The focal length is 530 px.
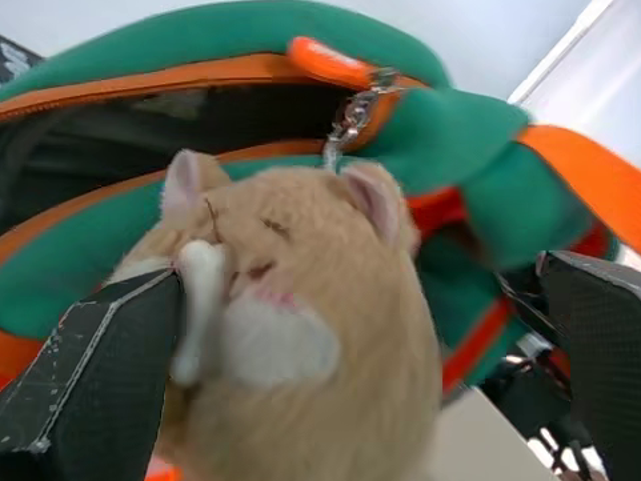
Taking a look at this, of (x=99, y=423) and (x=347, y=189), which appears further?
(x=347, y=189)

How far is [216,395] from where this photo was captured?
0.10m

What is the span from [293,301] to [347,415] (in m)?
0.02

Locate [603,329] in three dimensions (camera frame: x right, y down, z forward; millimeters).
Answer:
(44, 14, 81)

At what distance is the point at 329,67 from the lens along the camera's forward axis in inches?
5.43

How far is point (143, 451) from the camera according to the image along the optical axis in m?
0.08

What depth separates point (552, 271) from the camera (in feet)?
0.33

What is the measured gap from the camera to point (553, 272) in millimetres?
102

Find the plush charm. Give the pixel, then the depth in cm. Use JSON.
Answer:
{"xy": [295, 357], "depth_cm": 9.4}

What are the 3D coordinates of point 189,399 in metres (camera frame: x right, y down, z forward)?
(-0.025, 0.030, 0.099)

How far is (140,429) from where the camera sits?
3.13 inches

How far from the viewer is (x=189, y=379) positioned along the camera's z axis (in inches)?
3.90

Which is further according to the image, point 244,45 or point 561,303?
point 244,45

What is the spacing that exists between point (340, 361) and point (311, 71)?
8.0 centimetres

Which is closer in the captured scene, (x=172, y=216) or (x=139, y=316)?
(x=139, y=316)

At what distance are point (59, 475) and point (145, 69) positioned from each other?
11.1 centimetres

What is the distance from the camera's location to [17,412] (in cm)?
5.9

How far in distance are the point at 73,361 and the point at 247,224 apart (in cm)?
4.7
